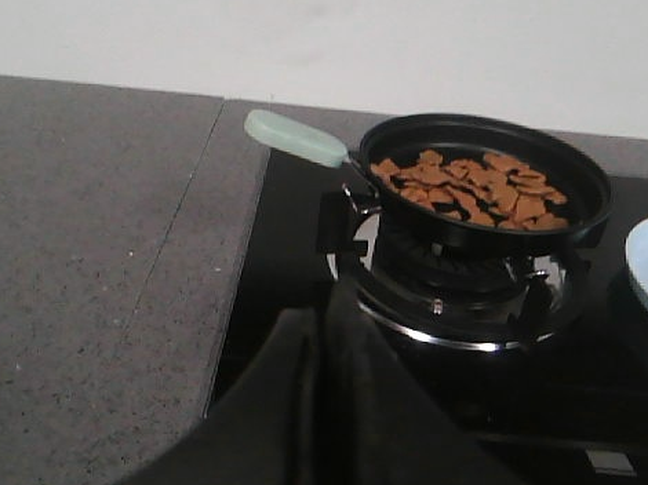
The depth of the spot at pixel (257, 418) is 8.3 centimetres.
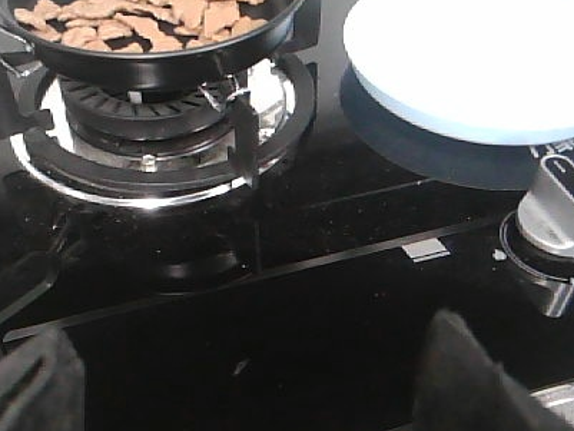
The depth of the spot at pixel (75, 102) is 37.8 centimetres.
